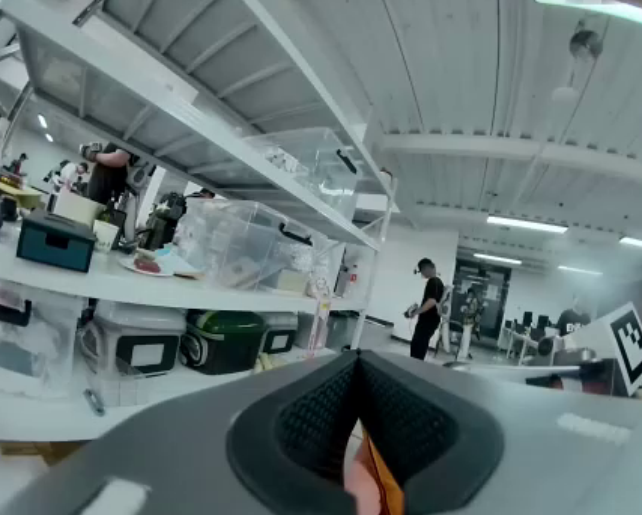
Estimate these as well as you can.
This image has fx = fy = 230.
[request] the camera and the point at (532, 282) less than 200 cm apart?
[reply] Nope
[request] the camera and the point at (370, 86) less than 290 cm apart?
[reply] Yep
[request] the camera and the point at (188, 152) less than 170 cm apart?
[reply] Yep
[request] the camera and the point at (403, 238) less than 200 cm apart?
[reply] Nope
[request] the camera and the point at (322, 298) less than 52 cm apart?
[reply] Nope
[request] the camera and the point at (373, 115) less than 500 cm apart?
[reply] Yep
